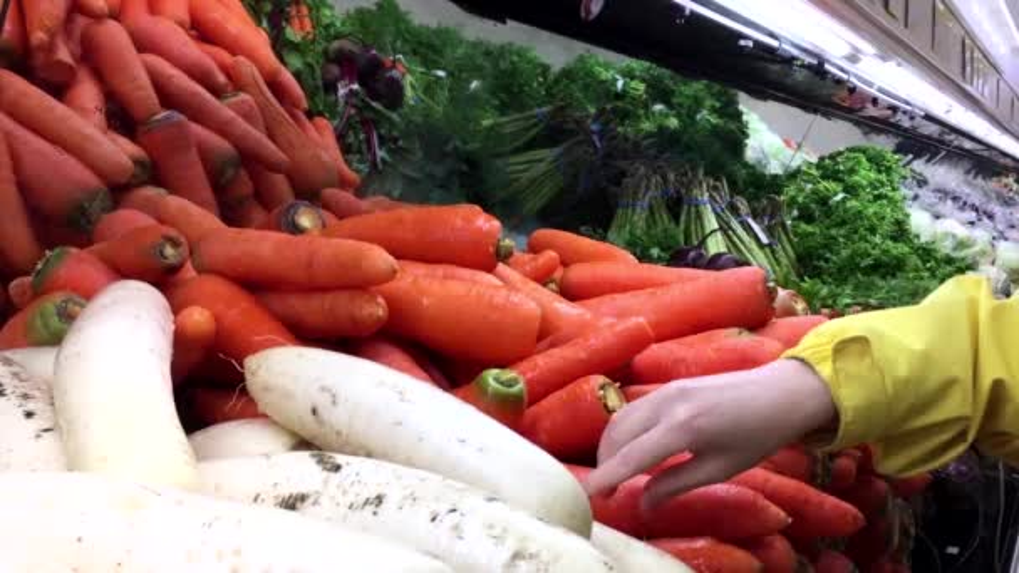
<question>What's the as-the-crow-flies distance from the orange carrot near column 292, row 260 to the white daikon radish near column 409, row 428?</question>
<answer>Approximately 276mm.</answer>
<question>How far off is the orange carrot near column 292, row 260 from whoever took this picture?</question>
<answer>Approximately 1124mm.</answer>
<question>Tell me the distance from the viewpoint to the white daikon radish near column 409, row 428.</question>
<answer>Approximately 904mm.</answer>
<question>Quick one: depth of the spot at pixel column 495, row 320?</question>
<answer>Approximately 1160mm.</answer>
